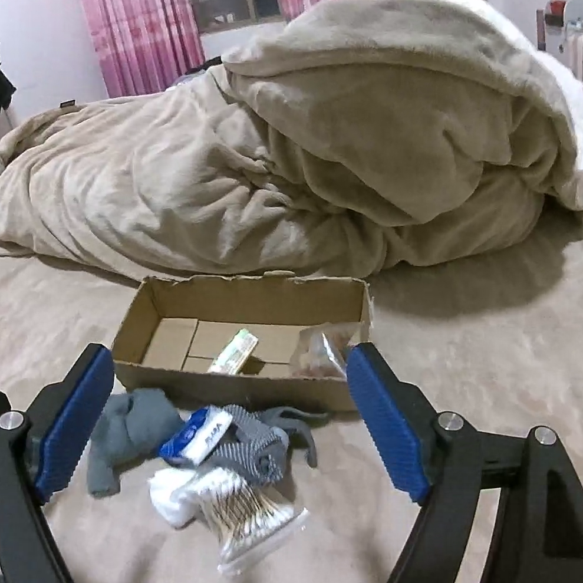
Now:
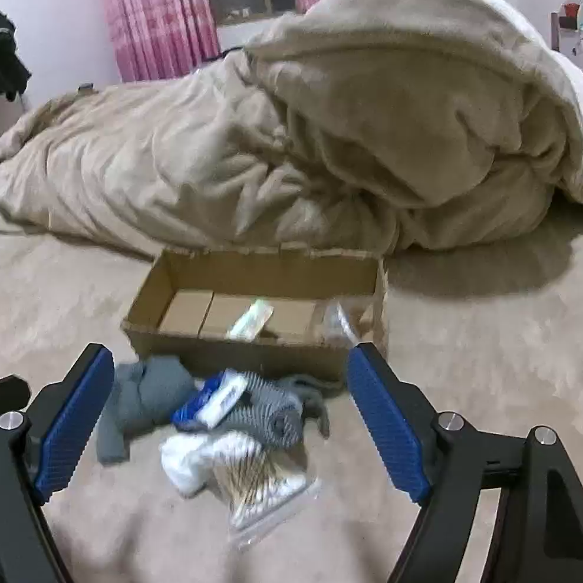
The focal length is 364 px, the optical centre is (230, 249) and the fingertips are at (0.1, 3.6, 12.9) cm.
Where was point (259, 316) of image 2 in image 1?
[243, 346]
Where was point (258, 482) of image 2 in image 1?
[246, 515]
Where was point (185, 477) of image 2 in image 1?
[174, 511]
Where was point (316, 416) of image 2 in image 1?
[303, 447]
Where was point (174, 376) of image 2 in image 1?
[160, 409]
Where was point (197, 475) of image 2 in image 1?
[186, 509]
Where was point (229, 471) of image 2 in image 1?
[216, 507]
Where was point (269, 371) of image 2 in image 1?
[255, 403]
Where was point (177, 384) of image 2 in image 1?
[163, 417]
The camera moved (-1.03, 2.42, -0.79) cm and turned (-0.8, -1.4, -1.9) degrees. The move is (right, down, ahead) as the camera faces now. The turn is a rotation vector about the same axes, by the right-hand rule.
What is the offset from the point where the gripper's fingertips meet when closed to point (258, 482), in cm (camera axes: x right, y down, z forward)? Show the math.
In image 1: (246, 515)
Lens distortion: too large to triangulate
Estimated depth ≈ 22.7 cm
Right of the camera ≈ 2.1 cm
Down from the camera ≈ 17.1 cm
Offset = (right, down, depth) - fingertips = (2.1, 17.1, 22.7) - (0.1, 3.6, 12.9) = (2.0, 13.5, 9.8) cm
Would the fingertips close on that exact spot? no
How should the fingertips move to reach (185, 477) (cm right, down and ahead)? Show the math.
In image 1: (174, 511)
Lens distortion: too large to triangulate
Estimated depth ≈ 24.6 cm
Right of the camera ≈ -3.5 cm
Down from the camera ≈ 18.1 cm
Offset = (right, down, depth) - fingertips = (-3.5, 18.1, 24.6) - (0.1, 3.6, 12.9) = (-3.6, 14.5, 11.7) cm
Would the fingertips close on that exact spot? no
